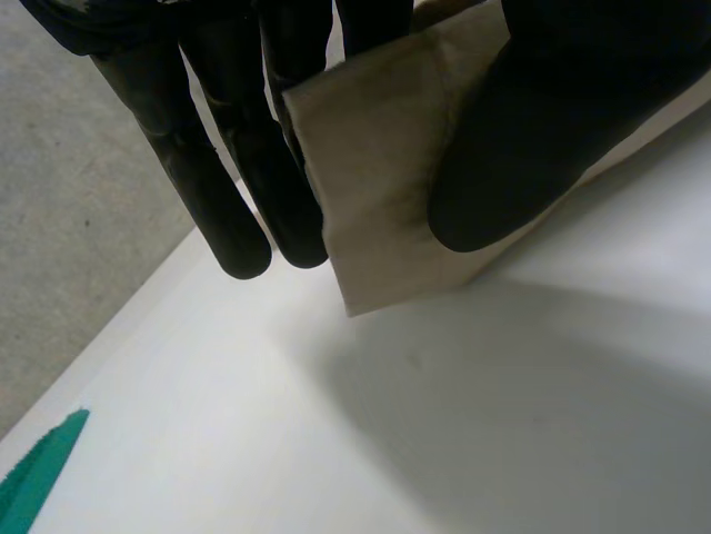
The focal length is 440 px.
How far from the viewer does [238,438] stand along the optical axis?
0.641 ft

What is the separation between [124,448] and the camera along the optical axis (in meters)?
0.267

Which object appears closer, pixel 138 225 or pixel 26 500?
pixel 26 500

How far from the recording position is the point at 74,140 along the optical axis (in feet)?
1.718

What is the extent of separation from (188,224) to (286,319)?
0.423 m

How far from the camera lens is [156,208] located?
0.581 meters

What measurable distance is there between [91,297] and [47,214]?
114 mm

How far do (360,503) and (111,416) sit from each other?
0.258 metres

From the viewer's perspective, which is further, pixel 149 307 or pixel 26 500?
pixel 149 307

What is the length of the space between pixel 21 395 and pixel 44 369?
0.039m

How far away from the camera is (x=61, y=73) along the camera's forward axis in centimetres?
50.8

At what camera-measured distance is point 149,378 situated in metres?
0.319

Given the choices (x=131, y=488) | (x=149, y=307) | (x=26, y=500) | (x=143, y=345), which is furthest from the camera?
(x=149, y=307)

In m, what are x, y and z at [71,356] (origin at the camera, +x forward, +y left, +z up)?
(0.557, 0.367, -0.110)

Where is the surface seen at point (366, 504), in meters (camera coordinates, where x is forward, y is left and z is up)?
(0.134, -0.003, -0.072)

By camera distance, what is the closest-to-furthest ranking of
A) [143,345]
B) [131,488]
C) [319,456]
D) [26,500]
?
[319,456] → [131,488] → [26,500] → [143,345]

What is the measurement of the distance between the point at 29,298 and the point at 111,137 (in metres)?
0.221

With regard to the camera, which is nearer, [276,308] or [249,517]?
[249,517]

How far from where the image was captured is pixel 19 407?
1.760ft

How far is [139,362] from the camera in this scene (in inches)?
14.08

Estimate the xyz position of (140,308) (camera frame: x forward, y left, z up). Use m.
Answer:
(0.509, 0.253, -0.044)

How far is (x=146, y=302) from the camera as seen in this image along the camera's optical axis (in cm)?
50.9

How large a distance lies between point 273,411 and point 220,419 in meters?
0.041
